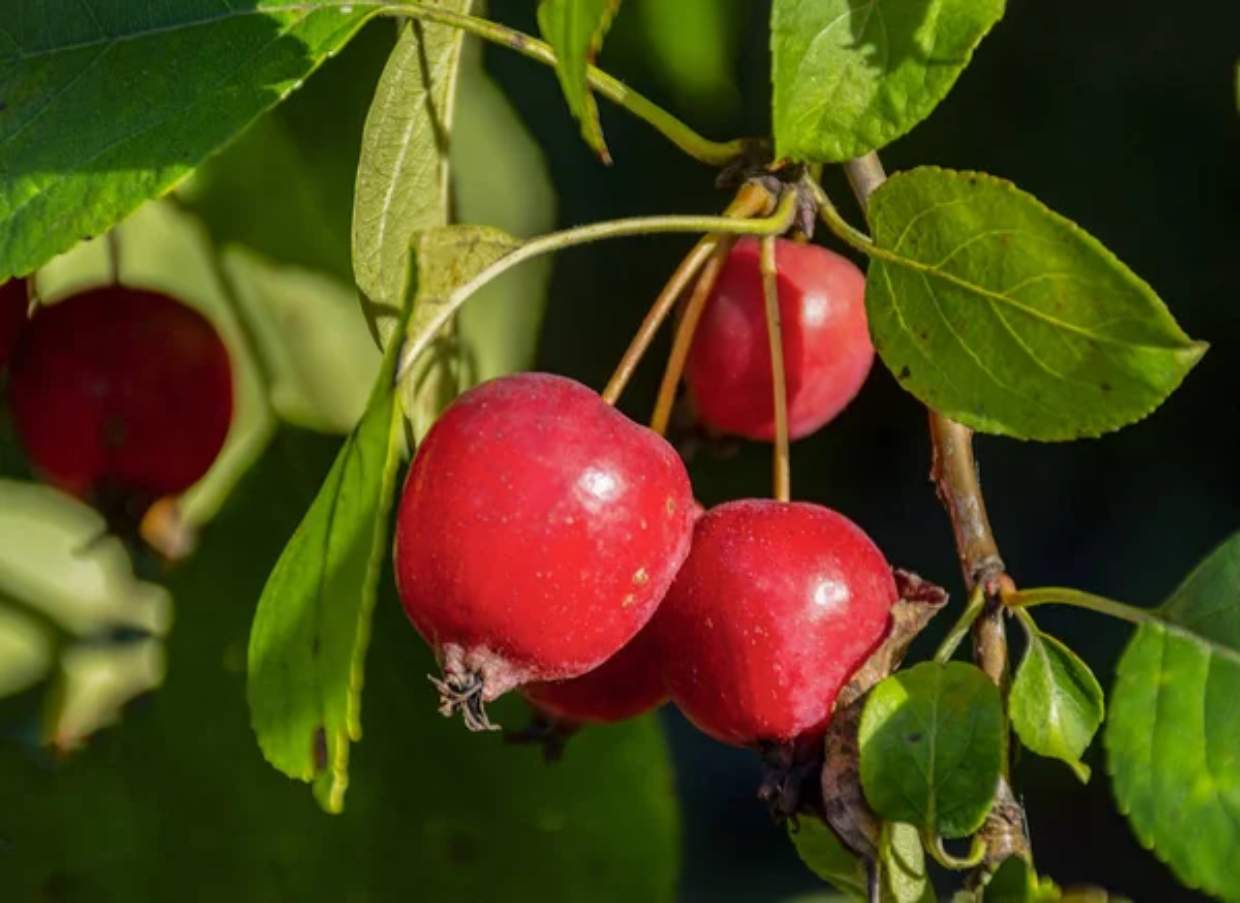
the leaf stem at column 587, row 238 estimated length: 1.4 inches.
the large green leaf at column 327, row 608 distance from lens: 7.1 inches.
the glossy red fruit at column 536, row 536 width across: 0.9 inches.
